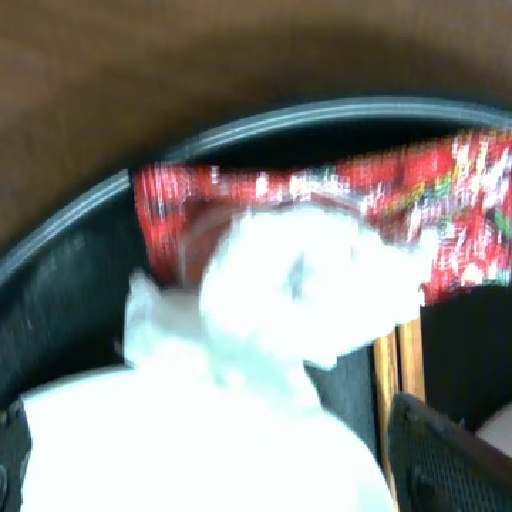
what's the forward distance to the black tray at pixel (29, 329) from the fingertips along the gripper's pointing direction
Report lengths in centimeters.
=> Something like 5.6cm.
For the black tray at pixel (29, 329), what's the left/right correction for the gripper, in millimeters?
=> About 60mm to the left.
